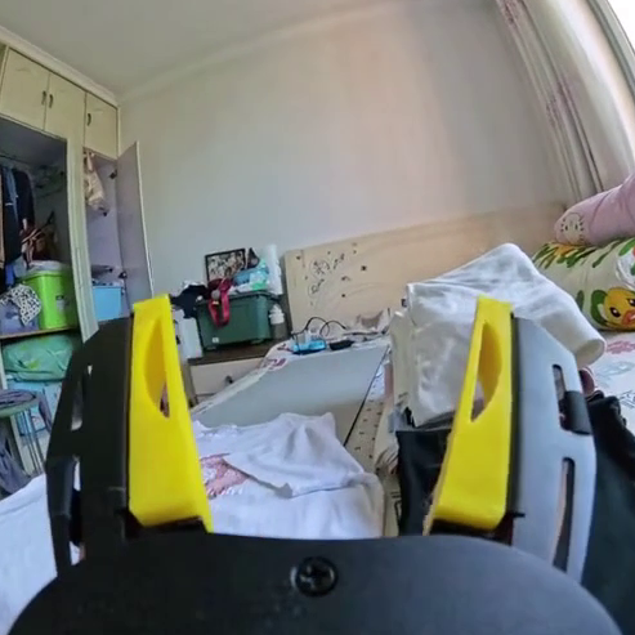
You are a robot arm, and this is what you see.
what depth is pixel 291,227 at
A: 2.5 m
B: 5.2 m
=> B
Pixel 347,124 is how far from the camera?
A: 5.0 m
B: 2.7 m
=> A
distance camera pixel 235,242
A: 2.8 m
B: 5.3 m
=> B
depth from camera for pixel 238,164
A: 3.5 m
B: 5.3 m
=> B
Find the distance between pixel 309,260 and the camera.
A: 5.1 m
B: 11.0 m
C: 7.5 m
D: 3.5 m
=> A
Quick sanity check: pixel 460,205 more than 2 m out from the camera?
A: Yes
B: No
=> A
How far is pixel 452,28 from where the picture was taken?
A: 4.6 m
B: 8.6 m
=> A
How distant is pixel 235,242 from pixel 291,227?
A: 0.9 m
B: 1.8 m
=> A
